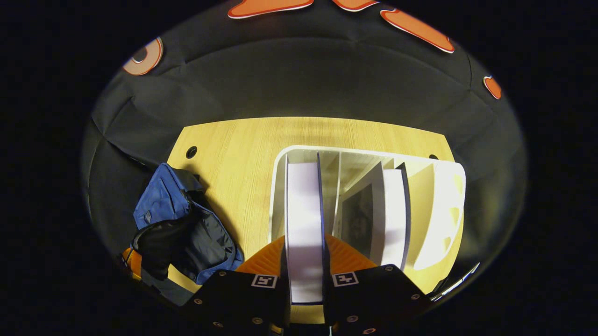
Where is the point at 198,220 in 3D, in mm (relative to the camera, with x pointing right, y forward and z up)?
(-271, 320, -148)

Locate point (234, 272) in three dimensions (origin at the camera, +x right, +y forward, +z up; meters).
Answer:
(-0.040, 0.066, -0.070)

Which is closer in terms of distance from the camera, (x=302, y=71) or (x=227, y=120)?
(x=302, y=71)

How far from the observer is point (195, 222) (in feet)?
1.04

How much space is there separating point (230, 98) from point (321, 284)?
0.47 meters

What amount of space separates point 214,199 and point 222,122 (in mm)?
322

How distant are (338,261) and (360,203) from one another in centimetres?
11.2

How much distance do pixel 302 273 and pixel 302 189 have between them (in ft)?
0.28

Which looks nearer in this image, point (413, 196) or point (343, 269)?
point (343, 269)

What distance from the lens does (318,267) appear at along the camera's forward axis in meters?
0.10

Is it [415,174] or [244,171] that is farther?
[244,171]

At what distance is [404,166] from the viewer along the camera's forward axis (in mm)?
134

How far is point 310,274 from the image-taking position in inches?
3.84

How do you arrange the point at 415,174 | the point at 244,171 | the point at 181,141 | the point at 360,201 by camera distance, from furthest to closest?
the point at 181,141 > the point at 244,171 > the point at 415,174 > the point at 360,201

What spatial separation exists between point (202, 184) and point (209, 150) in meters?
0.14

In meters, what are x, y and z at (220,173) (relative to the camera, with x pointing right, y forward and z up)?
(-0.239, 0.414, -0.005)

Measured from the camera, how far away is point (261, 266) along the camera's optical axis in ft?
0.28

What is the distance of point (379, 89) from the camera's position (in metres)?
0.26

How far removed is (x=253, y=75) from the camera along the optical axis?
25.6 centimetres

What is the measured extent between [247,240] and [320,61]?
48.2 centimetres

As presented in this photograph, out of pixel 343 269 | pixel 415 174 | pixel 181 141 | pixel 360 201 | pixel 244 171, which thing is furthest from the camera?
pixel 181 141

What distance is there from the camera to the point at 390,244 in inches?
4.22

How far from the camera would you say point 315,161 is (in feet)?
0.74
